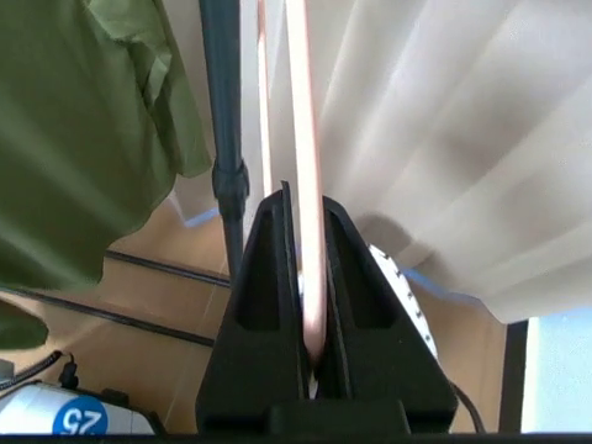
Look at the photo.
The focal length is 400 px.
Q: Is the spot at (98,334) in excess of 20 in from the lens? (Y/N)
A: Y
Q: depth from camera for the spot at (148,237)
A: Its depth is about 42.6 in.
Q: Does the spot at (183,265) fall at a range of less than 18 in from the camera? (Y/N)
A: N
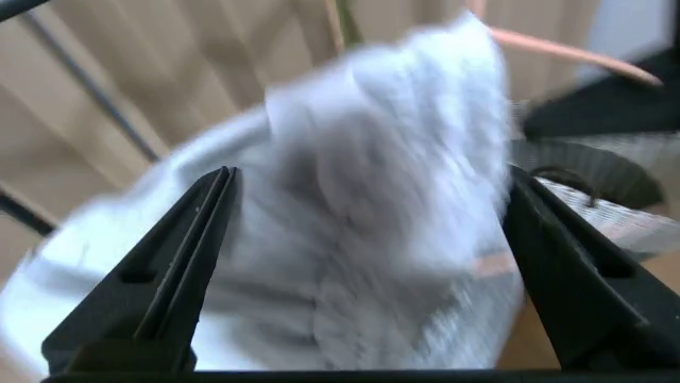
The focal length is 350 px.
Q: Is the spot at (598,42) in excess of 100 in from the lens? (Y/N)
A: N
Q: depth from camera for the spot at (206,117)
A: Its depth is about 30.3 in.
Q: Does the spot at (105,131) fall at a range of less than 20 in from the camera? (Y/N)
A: N
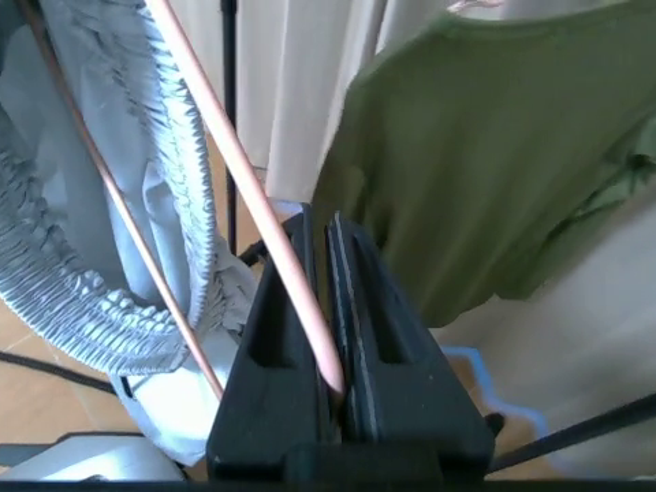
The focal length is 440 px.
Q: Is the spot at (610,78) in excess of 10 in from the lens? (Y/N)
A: Y
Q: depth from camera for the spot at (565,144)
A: Its depth is about 16.7 in.
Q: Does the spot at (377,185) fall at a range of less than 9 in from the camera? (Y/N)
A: N
